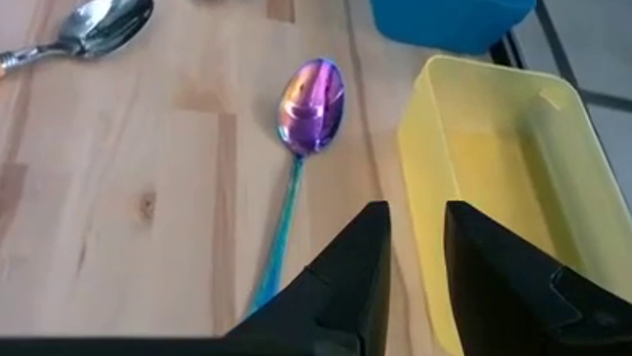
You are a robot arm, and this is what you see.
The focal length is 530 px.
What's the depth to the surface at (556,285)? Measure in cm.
6.8 cm.
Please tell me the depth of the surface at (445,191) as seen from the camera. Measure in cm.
29.5 cm.
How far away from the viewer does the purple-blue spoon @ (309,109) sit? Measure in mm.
338 mm.
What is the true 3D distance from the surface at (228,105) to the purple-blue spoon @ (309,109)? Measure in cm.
5.5 cm.
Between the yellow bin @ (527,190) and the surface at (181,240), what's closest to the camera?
The surface at (181,240).
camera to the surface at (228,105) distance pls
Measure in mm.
352 mm.
